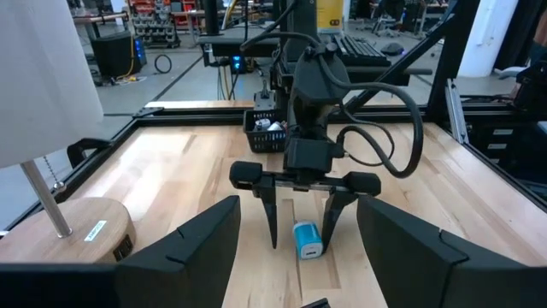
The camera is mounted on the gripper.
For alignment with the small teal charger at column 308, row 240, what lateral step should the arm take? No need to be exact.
3cm to the right to line up with the small teal charger at column 308, row 240.
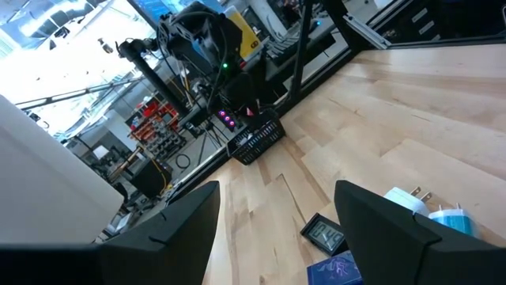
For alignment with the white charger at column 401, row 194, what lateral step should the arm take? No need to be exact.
13cm to the right to line up with the white charger at column 401, row 194.
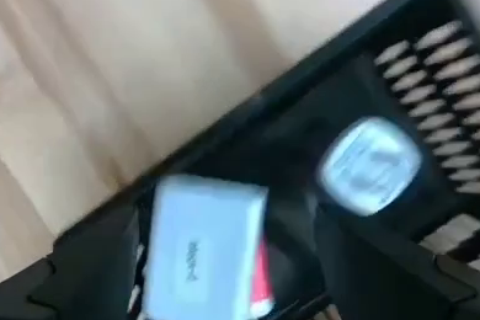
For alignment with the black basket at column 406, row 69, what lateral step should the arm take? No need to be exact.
7cm to the right to line up with the black basket at column 406, row 69.
